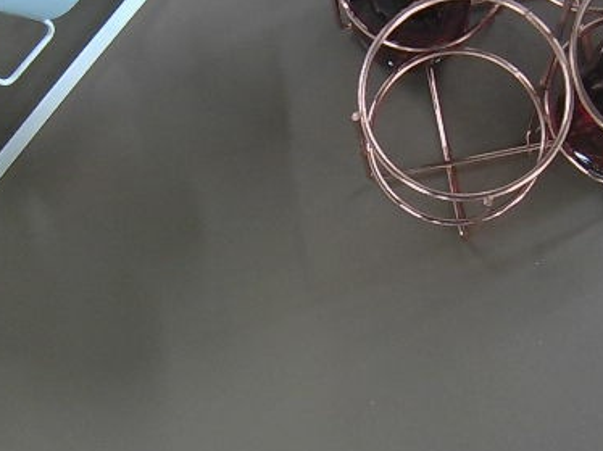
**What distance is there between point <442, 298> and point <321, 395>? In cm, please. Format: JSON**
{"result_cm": 8.5}

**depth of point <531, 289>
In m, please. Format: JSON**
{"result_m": 0.399}

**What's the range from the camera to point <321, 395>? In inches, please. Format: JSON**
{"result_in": 15.9}

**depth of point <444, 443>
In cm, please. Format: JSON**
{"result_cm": 39.1}

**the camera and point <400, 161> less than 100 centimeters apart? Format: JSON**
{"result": true}

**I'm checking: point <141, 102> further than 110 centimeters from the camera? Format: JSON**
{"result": false}

